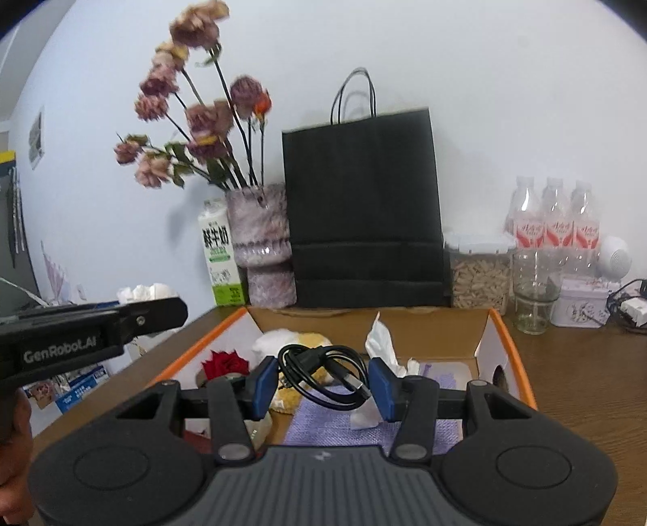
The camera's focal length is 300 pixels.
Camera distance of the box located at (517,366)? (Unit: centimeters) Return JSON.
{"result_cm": 20.9}

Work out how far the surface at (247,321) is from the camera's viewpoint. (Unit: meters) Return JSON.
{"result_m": 0.412}

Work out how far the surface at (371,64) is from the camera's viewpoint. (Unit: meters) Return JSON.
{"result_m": 0.446}

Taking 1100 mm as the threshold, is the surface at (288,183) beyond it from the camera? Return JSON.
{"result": false}

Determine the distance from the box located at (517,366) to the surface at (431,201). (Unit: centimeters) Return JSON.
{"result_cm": 27.3}

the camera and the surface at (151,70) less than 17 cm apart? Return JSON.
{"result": false}

